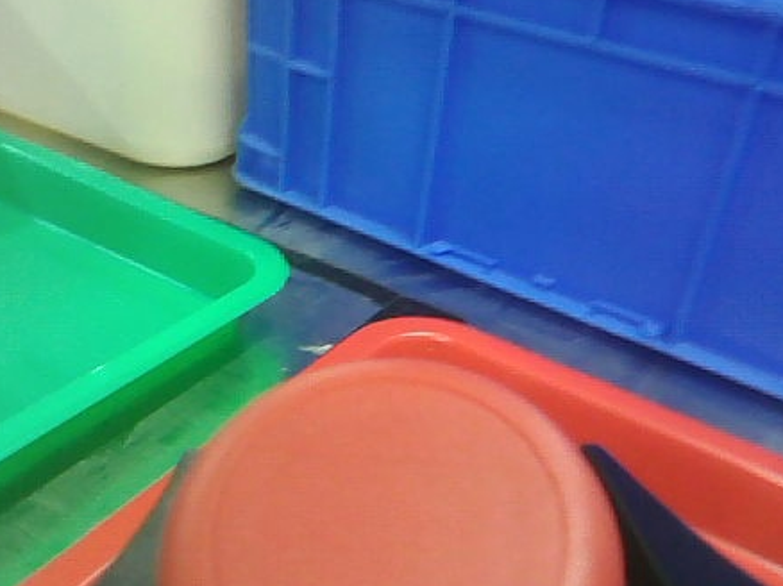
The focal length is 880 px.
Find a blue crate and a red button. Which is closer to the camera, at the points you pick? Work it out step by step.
Blue crate: at (667, 117), depth ≈ 37.1 cm
Red button: at (394, 556), depth ≈ 7.6 cm
Comparison: 7.6 < 37.1
Closer: red button
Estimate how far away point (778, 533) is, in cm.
29.6
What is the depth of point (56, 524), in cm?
28.9
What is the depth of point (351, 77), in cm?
45.1
